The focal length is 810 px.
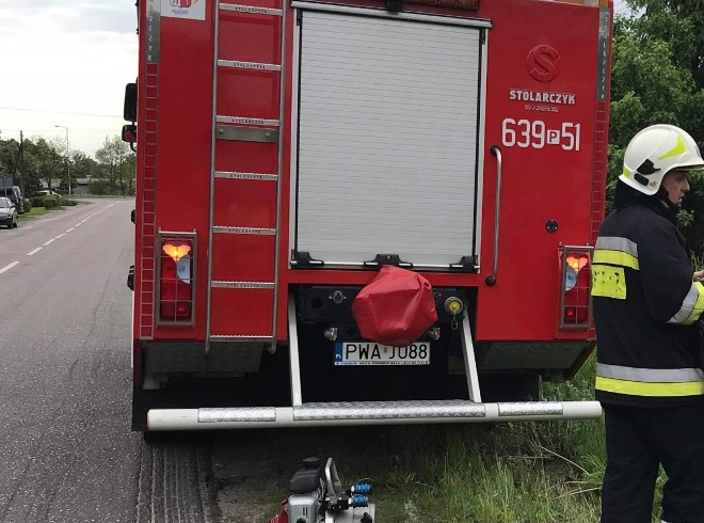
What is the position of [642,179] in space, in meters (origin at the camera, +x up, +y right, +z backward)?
(0.32, 1.12, -3.14)

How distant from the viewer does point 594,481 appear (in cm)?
451

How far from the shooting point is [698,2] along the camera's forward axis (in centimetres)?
1366

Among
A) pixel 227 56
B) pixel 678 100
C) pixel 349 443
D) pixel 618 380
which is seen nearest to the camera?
pixel 618 380

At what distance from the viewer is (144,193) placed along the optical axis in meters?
4.06

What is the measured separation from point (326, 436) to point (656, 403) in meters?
2.89

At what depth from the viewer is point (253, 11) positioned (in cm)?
410

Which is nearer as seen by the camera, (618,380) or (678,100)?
(618,380)

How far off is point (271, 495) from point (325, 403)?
2.57ft

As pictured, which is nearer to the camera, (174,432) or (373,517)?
(373,517)

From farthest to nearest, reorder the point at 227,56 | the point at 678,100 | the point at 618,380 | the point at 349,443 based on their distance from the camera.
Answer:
the point at 678,100
the point at 349,443
the point at 227,56
the point at 618,380

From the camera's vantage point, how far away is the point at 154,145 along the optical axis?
4.08 m

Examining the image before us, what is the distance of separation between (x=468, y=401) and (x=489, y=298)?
61 cm

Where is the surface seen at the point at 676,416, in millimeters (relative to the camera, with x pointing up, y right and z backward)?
(-587, 1227, -3080)

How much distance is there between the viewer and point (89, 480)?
15.7ft

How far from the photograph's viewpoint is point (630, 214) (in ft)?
10.4

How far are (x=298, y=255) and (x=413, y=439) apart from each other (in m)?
1.69

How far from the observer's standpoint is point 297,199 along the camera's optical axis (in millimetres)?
4263

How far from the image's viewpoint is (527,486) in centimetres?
453

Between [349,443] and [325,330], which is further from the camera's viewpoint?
[349,443]

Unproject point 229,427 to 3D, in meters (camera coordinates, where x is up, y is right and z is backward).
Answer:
(-0.79, -0.58, -3.83)

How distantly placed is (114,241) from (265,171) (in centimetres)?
2301

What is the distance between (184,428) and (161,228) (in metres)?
1.01
